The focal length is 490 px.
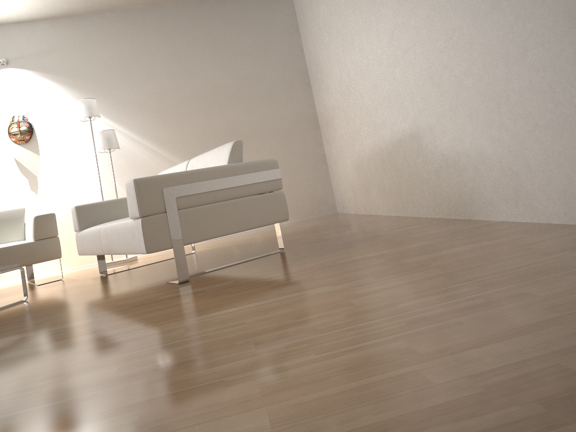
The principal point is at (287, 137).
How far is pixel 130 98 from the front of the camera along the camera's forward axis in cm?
558

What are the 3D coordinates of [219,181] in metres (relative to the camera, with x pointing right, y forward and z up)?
(-0.39, 2.78, -0.25)

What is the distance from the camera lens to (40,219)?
4.14 meters

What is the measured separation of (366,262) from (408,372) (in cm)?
120

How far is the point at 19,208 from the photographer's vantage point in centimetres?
467

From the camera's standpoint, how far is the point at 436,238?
2.35 metres

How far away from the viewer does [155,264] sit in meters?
3.90

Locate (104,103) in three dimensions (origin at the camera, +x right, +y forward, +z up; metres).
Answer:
(-2.06, 5.53, 0.38)

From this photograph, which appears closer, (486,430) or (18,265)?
(486,430)

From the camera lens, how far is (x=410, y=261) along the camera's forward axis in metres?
1.89

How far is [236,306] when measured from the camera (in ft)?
5.62

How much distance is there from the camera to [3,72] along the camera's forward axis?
542 cm

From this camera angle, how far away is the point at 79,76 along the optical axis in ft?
18.1

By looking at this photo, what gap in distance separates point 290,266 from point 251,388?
144cm

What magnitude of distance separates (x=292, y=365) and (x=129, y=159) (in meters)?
4.81

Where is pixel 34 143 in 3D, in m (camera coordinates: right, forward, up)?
(-2.76, 5.36, -0.07)

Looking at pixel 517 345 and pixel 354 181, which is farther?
pixel 354 181

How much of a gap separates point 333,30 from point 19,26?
11.6 feet

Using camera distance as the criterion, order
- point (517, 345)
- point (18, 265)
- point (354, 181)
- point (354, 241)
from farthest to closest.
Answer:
point (354, 181)
point (18, 265)
point (354, 241)
point (517, 345)

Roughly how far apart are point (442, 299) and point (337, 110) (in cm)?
378

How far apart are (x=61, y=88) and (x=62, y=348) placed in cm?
444

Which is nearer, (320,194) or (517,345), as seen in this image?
(517,345)

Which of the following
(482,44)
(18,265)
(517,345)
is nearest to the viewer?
(517,345)
